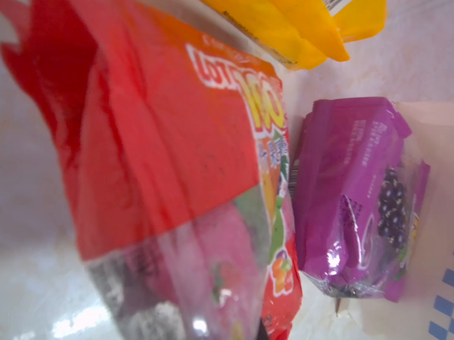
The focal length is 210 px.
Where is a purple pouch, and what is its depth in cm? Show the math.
Pixel: (362, 176)
Edge pixels: (333, 296), (376, 97)
Span in the image = √((376 − 333)² + (296 − 97)²) = 204 px
Actual span ≈ 14.8 cm
Depth = focal length × actual span ÷ span in the image = 210 × 14.8 ÷ 204 = 15.2 cm
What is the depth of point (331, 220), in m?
0.143
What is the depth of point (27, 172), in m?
0.099
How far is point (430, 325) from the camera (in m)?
0.188
